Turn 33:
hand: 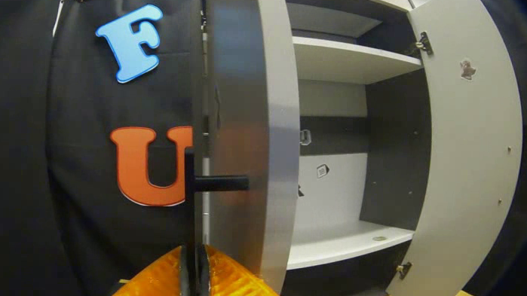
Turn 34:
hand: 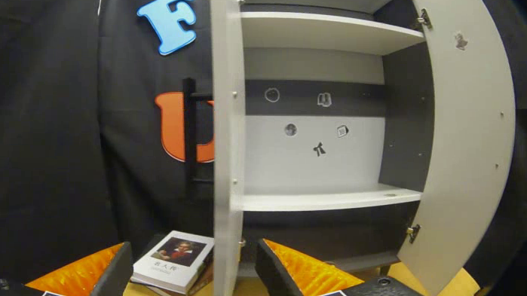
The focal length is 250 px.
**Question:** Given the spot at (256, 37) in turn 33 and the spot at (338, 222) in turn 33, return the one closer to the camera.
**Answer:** the spot at (256, 37) in turn 33

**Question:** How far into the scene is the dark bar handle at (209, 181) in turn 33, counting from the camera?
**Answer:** 13.0 centimetres

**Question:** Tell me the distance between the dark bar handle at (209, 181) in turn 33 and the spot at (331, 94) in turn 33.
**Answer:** 60.2 centimetres

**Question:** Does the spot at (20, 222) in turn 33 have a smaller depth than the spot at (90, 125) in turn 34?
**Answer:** yep

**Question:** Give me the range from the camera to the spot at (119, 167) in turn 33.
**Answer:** 66.4 centimetres

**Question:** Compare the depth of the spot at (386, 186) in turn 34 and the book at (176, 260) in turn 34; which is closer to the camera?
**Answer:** the book at (176, 260) in turn 34

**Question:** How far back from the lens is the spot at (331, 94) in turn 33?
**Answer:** 65.4 centimetres

